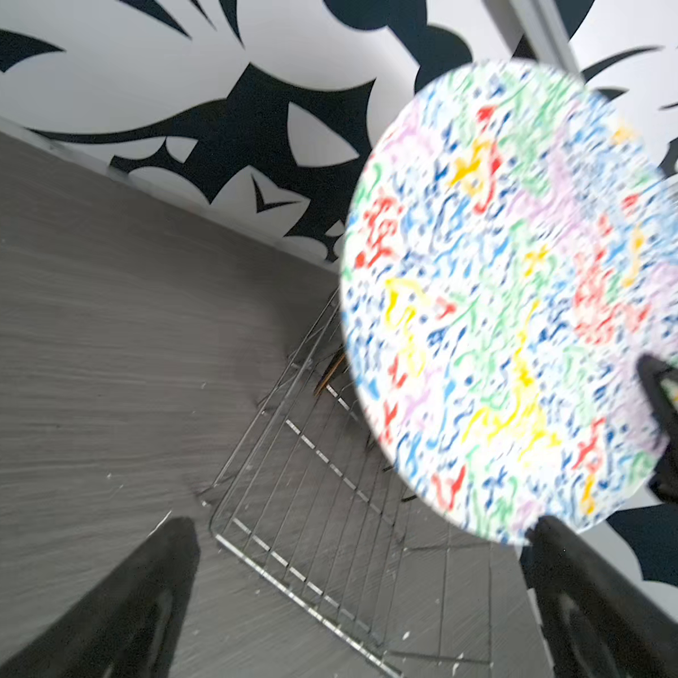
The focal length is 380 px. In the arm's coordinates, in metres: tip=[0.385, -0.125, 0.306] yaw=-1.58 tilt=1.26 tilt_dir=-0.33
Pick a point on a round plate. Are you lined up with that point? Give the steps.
Round plate: at (518, 295)
Where the gripper would land, going straight down: (49, 612)
Gap right in the image ~ 0.107 m
Gap up in the image ~ 0.128 m
Image right, in the arm's axes = (cos(yaw), sin(yaw)) = (cos(-1.58), sin(-1.58)) = (-0.009, -1.000)
Image up, in the arm's axes = (-sin(yaw), cos(yaw)) = (1.000, -0.009)
Move = gap right * image right + gap up * image up = 0.107 * (-0.009, -1.000) + 0.128 * (1.000, -0.009) = (0.127, -0.108) m
Goal = tip + move = (0.385, -0.125) + (0.127, -0.108) = (0.512, -0.233) m
Distance to move = sqrt(0.127**2 + (-0.108)**2) = 0.167 m
Lined up (within 0.02 m)? 0.167 >= 0.02, so no
